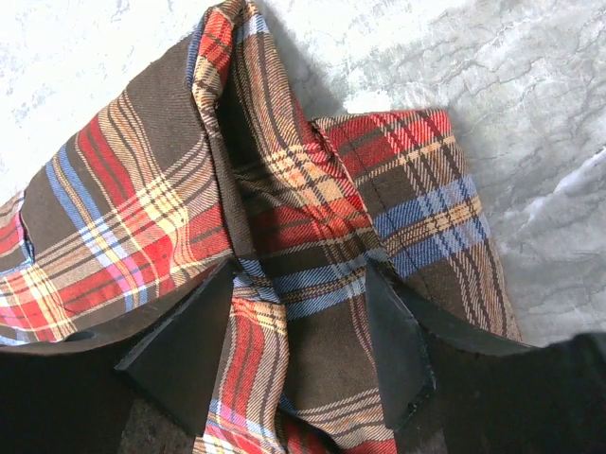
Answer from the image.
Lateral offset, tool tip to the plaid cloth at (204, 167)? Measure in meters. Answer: Left by 0.033 m
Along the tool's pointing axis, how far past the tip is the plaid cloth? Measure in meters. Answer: 0.021 m
